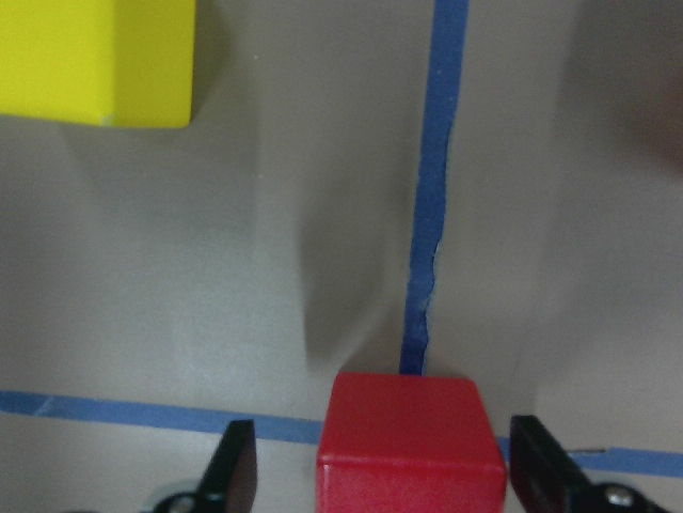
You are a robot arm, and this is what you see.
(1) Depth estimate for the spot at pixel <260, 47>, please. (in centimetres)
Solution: 15.0 cm
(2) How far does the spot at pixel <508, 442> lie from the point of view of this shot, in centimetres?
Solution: 17.7 cm
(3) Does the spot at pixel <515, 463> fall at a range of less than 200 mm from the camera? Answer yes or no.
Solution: yes
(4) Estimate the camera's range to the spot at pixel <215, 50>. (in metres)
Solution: 0.151 m
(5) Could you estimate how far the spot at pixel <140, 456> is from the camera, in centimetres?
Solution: 19.2 cm
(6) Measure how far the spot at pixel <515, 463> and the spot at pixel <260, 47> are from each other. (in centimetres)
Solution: 14.5 cm
